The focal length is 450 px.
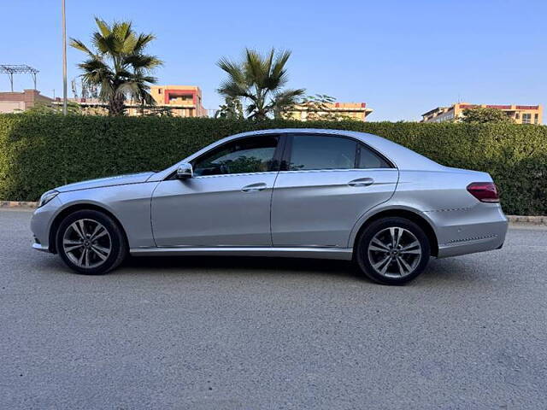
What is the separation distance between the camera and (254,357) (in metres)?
3.10

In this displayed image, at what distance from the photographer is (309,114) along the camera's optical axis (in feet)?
44.3

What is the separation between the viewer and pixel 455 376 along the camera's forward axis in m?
2.87

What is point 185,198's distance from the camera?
4.78 meters

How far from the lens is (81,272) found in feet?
16.4

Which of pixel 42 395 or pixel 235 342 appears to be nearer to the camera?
pixel 42 395

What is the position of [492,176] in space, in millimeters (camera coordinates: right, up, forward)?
(5209, 680, 10688)

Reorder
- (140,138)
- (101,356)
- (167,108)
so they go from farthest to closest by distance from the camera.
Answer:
(167,108), (140,138), (101,356)

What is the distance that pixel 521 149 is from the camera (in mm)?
10680

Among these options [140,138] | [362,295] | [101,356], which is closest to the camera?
[101,356]

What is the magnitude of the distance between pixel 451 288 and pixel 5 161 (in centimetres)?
1121

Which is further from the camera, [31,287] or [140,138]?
[140,138]

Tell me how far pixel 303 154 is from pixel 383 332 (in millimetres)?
2140

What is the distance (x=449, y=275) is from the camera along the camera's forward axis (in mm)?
5285

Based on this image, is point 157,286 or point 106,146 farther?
point 106,146

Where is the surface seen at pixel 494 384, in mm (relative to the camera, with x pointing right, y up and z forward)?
(1363, -1110, 2775)

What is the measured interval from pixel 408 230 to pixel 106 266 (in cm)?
327

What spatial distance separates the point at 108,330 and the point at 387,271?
2.79 m

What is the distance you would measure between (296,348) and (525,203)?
9391 millimetres

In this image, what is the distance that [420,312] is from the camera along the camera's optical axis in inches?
158

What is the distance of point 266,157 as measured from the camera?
4910mm

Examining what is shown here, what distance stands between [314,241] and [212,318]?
1.46 m

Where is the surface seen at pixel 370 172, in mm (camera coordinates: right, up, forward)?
(1022, 338, 4738)
